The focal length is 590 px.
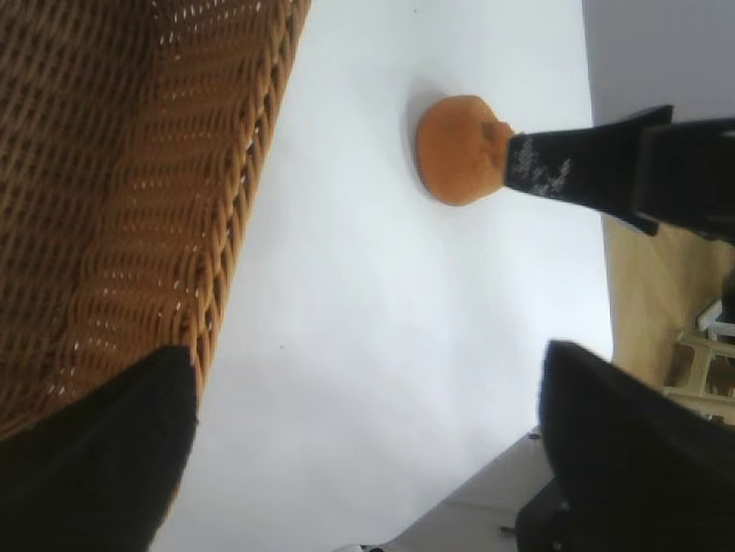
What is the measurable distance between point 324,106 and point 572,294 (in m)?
0.387

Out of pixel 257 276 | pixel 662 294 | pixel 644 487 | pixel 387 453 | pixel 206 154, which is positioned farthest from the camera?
pixel 662 294

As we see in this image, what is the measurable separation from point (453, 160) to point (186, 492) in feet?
0.962

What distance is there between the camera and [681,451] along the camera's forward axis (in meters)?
0.077

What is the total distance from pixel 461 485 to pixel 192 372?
443 millimetres

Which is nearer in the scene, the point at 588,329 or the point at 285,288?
the point at 285,288

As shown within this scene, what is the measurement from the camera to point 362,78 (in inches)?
16.80

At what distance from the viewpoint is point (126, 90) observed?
0.291m

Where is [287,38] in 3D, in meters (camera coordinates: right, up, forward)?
(-0.038, 0.098, 0.262)

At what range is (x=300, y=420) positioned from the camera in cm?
39.3

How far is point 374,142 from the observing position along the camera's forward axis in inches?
17.25

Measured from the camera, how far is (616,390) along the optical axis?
0.096 meters

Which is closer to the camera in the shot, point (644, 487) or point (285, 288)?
point (644, 487)

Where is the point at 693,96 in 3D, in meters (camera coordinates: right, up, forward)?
(0.438, 0.227, 0.823)

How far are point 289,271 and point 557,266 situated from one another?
352 mm

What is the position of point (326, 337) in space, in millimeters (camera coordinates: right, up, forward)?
(-33, -53, 408)

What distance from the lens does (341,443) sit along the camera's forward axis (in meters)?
0.419

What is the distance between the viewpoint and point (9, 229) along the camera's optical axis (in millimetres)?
255

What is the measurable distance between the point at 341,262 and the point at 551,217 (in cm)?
29.7

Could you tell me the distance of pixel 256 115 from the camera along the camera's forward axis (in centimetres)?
25.2

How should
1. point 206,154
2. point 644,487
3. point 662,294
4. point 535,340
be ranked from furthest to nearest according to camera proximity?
point 662,294
point 535,340
point 206,154
point 644,487

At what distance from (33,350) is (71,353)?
0.015 meters

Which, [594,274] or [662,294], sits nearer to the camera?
[594,274]
